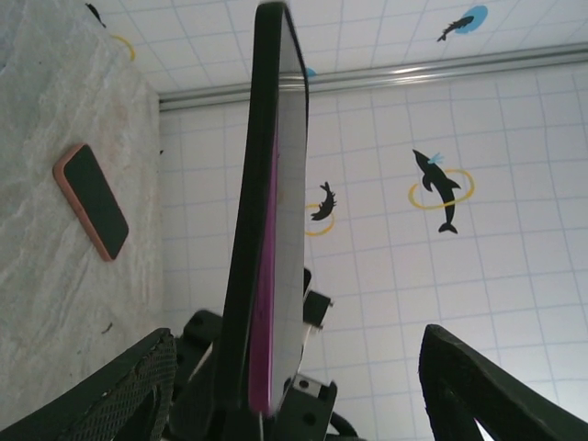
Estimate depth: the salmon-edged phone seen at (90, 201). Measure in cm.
Roughly 44.2 cm.
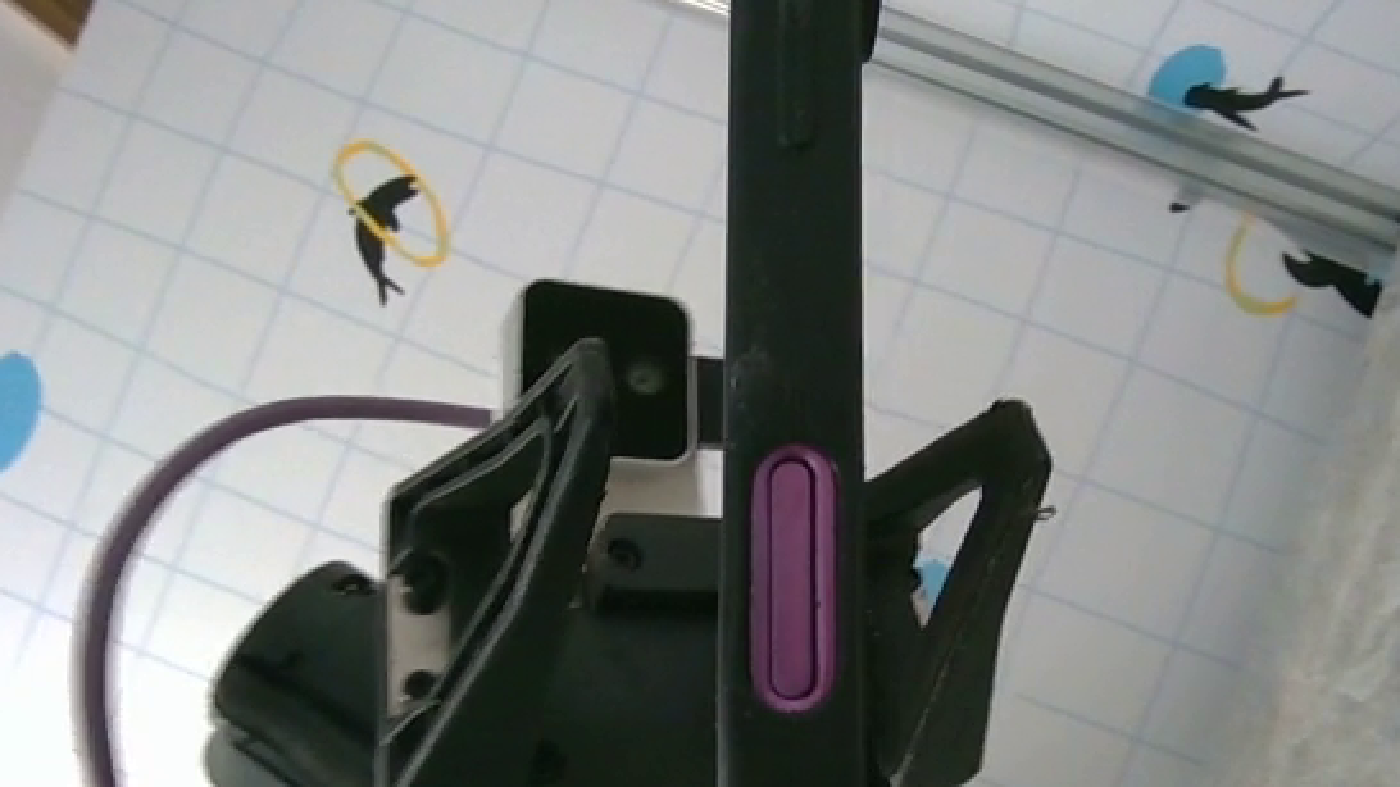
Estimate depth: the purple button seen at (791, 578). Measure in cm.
Roughly 8.1 cm.
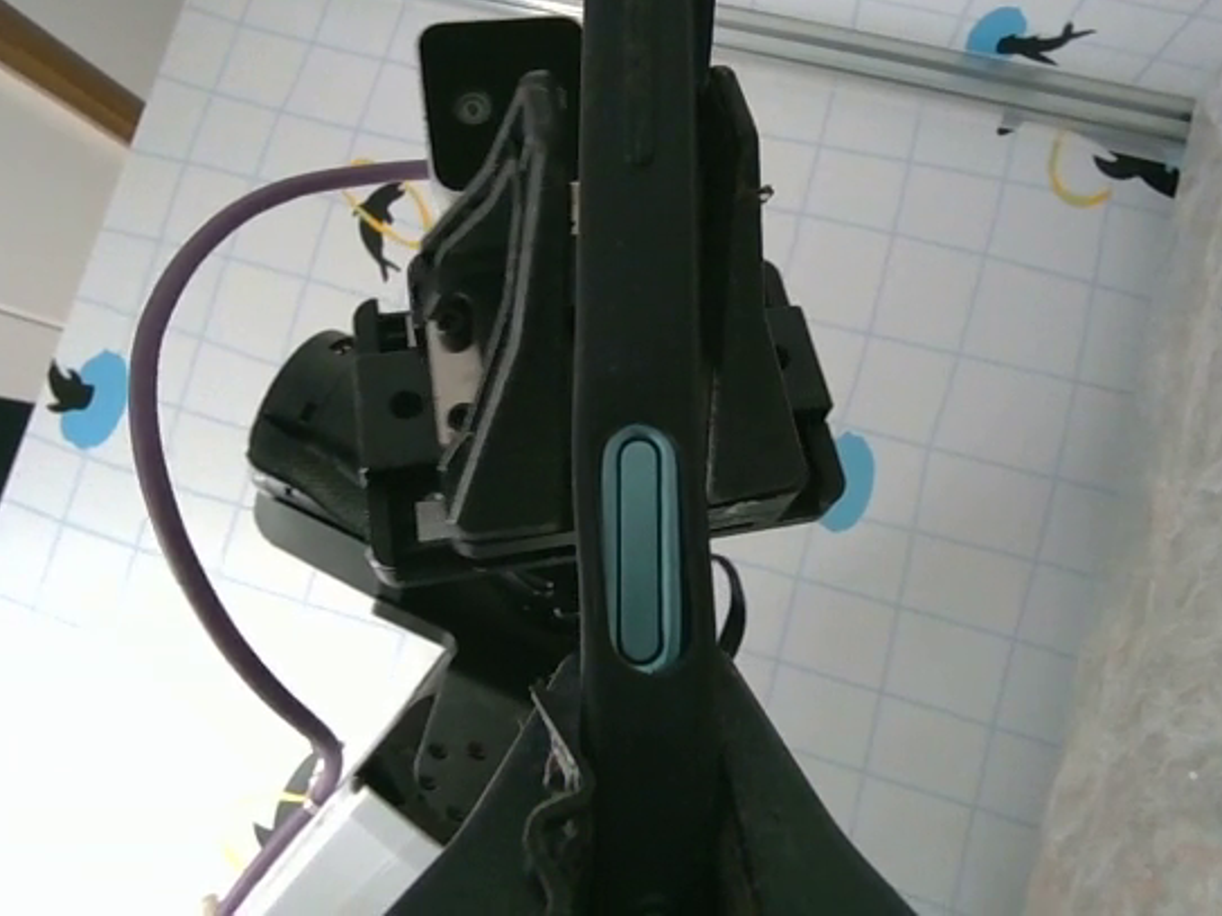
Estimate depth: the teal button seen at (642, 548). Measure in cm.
Roughly 6.9 cm.
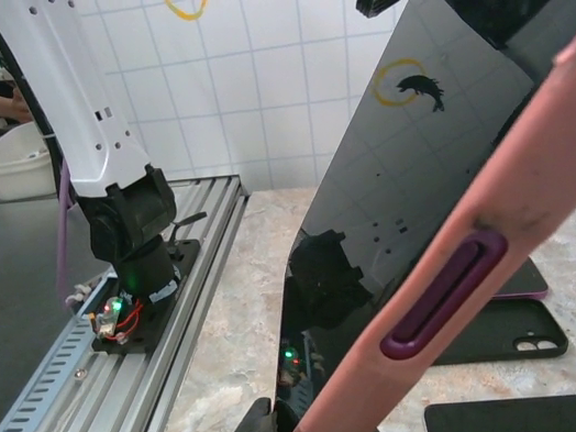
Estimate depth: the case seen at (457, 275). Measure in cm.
Roughly 5.1 cm.
